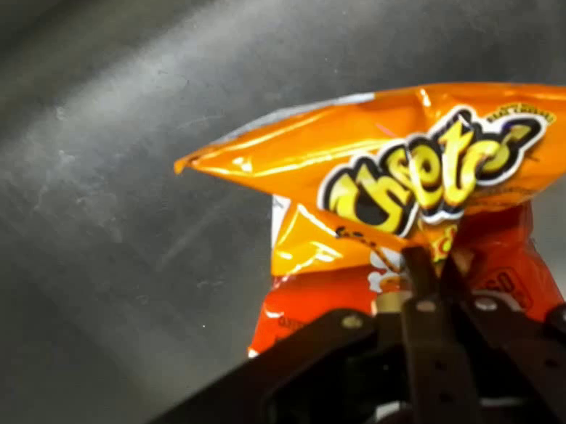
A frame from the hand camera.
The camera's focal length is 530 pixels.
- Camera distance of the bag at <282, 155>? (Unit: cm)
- 14.3 cm
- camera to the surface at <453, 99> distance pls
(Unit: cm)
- 13.2 cm
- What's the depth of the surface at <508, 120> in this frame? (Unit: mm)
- 130 mm
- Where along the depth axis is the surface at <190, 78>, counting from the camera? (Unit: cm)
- 30.9 cm
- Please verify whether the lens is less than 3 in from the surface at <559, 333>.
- no
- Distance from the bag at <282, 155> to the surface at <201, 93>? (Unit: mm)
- 184 mm
